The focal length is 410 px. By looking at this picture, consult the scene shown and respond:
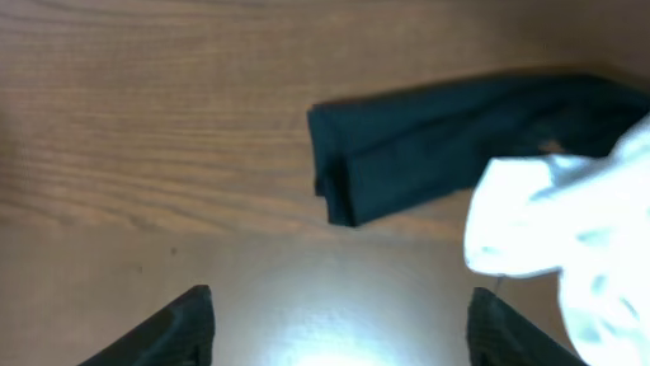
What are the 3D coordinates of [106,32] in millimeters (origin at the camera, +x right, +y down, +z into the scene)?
(-215, -148, 406)

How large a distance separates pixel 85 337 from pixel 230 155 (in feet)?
0.728

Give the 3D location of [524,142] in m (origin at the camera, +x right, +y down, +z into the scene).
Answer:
(0.142, -0.028, 0.284)

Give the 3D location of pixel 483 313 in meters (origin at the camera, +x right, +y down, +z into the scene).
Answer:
(0.033, 0.027, 0.085)

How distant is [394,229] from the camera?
0.325 m

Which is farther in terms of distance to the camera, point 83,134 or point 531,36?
point 83,134

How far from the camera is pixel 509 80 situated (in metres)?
0.302

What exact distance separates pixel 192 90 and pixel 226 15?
0.246ft

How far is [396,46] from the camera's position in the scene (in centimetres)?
33.0

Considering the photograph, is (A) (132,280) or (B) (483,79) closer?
(B) (483,79)

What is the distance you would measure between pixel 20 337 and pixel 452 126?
45.0 centimetres

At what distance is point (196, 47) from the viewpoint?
37.9cm

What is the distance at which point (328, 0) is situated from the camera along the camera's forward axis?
34.7cm

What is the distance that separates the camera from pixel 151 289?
380mm

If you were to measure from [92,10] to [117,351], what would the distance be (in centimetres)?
44.6

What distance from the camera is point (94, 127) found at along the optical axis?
0.405 metres

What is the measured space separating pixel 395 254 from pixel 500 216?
84 mm

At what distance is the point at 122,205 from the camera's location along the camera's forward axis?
1.287ft

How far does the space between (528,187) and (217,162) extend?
253 millimetres

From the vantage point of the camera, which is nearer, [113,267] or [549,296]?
[549,296]

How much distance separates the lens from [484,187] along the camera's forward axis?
0.977 feet
